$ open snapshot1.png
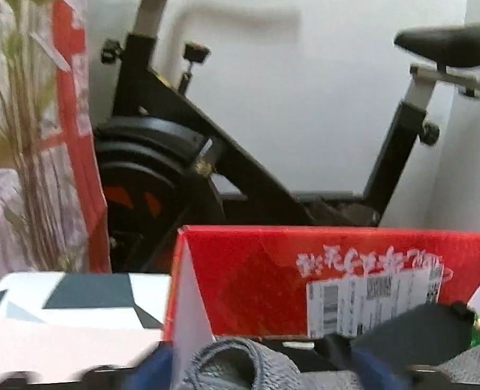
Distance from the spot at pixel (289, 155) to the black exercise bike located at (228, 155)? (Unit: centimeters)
32.0
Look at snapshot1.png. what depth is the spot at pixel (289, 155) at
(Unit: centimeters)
113.0
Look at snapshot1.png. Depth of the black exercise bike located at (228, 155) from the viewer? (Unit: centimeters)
85.7
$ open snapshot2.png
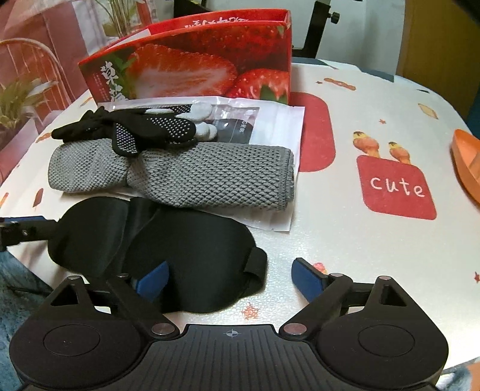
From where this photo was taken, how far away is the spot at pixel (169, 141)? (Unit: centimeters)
18.2
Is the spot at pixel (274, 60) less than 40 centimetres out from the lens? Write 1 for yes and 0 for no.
1
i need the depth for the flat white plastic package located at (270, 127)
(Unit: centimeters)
22.3
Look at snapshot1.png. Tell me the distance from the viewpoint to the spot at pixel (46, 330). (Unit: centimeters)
36.6
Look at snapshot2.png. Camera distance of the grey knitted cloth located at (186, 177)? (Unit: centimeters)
17.8
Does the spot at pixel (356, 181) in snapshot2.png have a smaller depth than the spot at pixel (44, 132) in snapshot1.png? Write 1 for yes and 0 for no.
1
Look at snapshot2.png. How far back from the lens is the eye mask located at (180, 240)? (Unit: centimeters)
17.5
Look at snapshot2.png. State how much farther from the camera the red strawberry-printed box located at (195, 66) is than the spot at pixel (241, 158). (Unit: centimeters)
5.7
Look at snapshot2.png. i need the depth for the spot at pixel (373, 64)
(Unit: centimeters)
66.9
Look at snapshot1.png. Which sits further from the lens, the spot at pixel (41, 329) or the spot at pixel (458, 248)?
spot at pixel (41, 329)
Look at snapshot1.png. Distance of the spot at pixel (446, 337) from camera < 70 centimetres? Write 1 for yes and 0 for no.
1
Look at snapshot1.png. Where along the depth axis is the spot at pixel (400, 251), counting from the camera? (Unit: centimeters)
31.6
